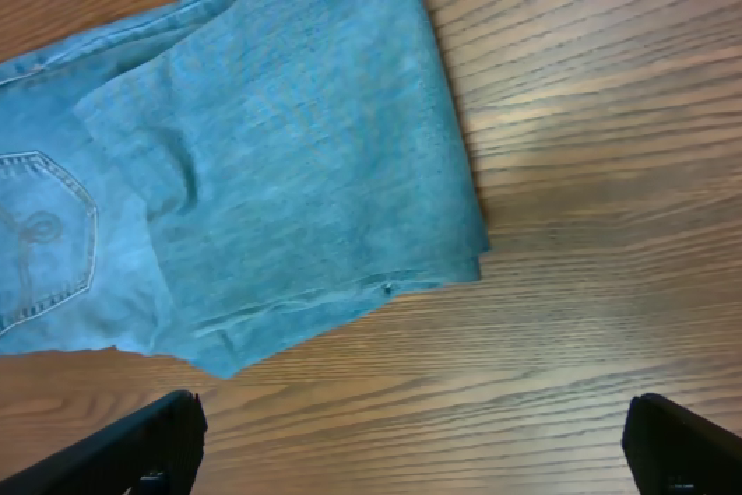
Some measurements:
**hmm, the denim... left of my hand or right?**
left

**Do we move right or left to line up with the back pocket?**
left

**How far does the arm still need to advance before the fingertips are even with the denim?**
approx. 22cm

**Along the gripper's forward direction, how far do the fingertips have left to the back pocket?**
approx. 28cm

